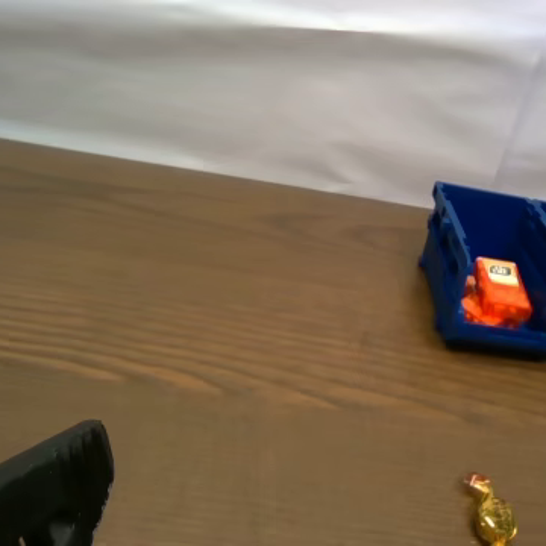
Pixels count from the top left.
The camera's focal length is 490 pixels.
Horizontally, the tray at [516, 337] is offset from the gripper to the right.
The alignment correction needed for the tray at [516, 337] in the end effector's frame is 12.0 cm right and 13.7 cm down.
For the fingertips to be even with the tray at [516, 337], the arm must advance 25.3 cm.
